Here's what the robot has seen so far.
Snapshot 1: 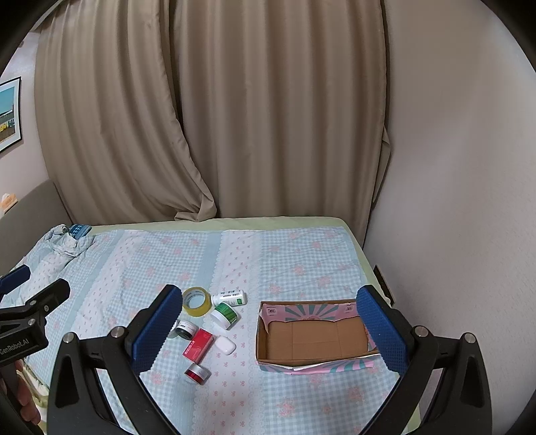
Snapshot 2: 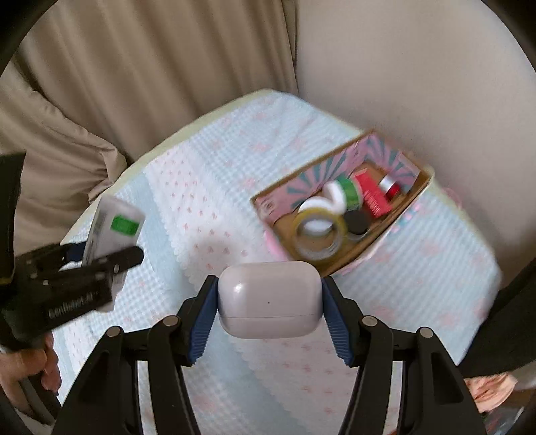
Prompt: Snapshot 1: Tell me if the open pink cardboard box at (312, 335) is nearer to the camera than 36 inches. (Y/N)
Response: Y

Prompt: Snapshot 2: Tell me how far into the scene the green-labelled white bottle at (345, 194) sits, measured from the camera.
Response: 13.6 inches

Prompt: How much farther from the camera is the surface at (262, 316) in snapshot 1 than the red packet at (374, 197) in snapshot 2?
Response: 5.5 inches

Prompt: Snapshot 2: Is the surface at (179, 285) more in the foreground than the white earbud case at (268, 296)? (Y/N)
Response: N

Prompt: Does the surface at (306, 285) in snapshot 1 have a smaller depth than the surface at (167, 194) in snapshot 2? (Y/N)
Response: N

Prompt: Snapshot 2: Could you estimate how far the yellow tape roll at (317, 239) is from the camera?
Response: 14.5 inches

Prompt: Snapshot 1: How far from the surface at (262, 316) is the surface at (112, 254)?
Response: 32.0 inches

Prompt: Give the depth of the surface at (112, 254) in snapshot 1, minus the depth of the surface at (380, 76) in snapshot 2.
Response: 13.9 inches

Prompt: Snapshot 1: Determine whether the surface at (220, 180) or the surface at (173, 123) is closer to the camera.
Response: the surface at (173, 123)

